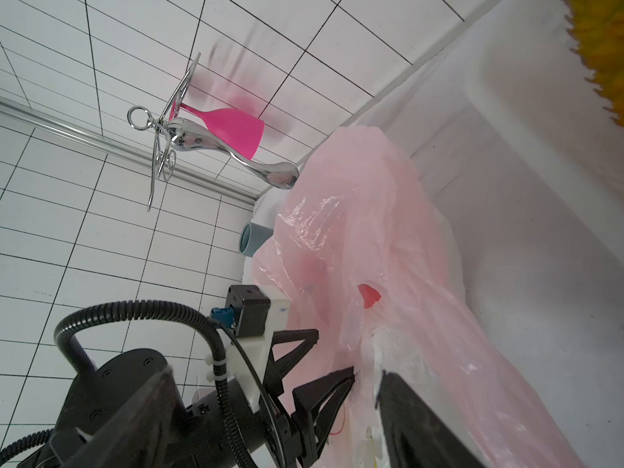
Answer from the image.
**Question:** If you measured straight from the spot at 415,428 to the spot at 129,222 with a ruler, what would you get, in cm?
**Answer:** Approximately 82.5 cm.

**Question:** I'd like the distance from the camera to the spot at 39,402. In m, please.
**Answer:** Depth: 0.529 m.

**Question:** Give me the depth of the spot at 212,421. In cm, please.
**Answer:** It's about 21.1 cm away.

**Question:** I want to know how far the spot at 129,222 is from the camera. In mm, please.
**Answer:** I'd say 706 mm.

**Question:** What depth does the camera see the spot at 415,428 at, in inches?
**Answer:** It's 3.0 in away.

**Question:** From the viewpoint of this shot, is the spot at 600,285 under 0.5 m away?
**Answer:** Yes

